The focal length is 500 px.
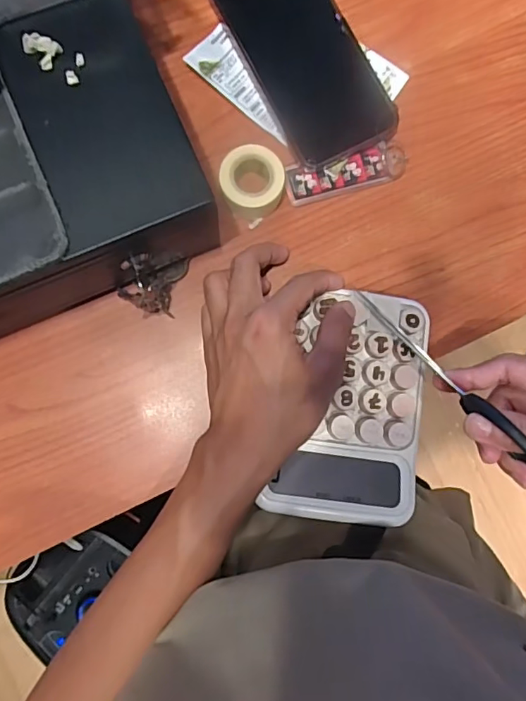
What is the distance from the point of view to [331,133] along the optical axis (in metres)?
0.367

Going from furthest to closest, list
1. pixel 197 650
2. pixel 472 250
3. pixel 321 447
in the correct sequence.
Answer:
pixel 472 250 → pixel 321 447 → pixel 197 650

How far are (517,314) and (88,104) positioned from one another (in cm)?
32.1

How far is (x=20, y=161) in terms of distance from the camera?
26.6cm

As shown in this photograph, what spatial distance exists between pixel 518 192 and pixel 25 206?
346 millimetres

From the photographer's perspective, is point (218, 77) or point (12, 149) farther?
point (218, 77)

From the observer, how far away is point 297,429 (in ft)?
0.963

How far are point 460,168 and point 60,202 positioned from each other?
291 millimetres

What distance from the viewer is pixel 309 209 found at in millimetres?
372

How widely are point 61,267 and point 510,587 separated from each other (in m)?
0.393

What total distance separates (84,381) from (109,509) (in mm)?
90

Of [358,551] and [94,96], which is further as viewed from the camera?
[358,551]

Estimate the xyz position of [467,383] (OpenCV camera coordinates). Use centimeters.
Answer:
(12.7, 2.1, 31.5)

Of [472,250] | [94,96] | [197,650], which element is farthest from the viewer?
[472,250]

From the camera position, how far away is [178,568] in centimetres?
27.8

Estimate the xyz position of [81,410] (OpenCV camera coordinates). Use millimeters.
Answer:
(-126, 42, 351)

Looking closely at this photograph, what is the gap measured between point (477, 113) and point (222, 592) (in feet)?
1.264

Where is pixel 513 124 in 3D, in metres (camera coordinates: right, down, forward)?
(0.194, -0.175, 0.391)

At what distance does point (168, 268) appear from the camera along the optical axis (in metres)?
0.359

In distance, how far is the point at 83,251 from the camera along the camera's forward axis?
0.890ft

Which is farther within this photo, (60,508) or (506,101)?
(506,101)

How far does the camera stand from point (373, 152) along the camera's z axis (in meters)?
0.374

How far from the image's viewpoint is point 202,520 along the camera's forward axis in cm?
28.0
